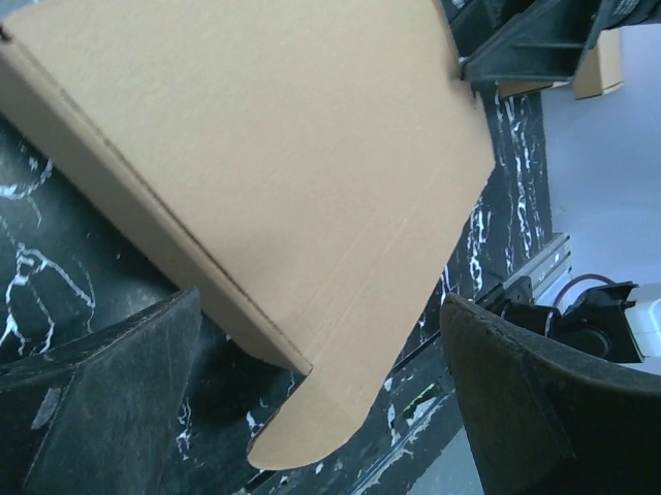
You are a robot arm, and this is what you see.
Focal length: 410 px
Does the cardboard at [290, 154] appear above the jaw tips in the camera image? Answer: Yes.
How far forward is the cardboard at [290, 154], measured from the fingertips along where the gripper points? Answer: Roughly 0.080 metres.
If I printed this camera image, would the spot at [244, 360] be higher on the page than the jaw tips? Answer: No.
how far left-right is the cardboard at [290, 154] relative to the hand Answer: 0.014 metres left.
